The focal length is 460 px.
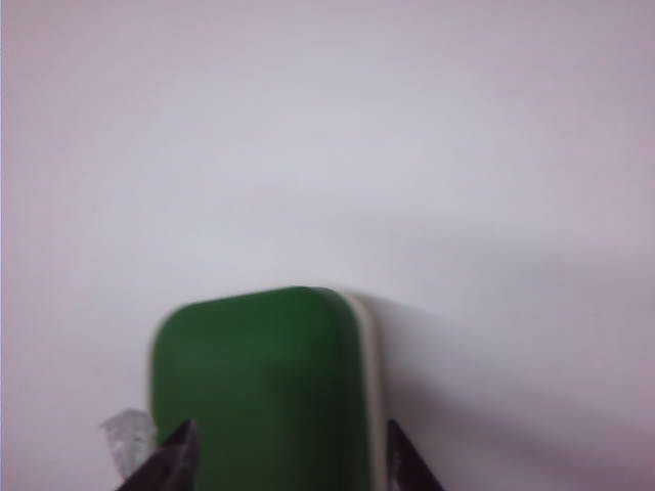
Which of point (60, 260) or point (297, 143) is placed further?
point (60, 260)

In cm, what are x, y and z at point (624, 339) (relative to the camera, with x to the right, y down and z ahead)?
(11.2, 3.7, 18.0)

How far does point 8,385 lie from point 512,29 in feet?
1.215

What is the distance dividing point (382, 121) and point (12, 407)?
0.300m

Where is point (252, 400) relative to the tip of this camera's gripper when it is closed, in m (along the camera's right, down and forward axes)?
(-0.018, 0.016, 0.062)

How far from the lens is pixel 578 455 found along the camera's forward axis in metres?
0.179

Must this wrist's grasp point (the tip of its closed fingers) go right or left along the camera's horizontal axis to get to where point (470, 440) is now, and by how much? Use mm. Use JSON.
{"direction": "right", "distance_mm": 66}

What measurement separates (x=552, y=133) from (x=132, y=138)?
249 mm

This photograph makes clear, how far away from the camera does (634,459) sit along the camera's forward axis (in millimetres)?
172

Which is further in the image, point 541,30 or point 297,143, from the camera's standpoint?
point 297,143

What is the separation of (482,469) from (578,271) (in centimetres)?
9.0

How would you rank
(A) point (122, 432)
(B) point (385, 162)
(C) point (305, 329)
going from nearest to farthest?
(C) point (305, 329)
(B) point (385, 162)
(A) point (122, 432)

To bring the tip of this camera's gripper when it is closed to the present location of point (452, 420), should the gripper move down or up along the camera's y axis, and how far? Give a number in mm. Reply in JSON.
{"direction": "down", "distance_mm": 38}

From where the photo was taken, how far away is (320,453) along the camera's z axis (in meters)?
0.150

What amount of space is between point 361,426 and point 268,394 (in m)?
0.038

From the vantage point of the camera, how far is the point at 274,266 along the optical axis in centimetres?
24.7

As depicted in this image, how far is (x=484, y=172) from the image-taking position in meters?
0.212

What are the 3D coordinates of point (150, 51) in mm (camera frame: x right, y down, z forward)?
(-122, -129, 313)

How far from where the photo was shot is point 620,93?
0.641 feet

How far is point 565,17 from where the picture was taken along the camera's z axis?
0.687ft

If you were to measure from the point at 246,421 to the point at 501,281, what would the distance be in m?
0.119

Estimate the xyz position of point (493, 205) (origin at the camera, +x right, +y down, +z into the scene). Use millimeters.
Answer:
(71, -17, 208)

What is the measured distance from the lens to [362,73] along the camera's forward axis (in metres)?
0.246

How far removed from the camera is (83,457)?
10.86 inches

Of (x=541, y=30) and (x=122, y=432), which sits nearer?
(x=541, y=30)

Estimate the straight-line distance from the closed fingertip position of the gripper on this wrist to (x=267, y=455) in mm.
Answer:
65

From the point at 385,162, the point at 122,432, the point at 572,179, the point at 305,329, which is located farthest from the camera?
the point at 122,432
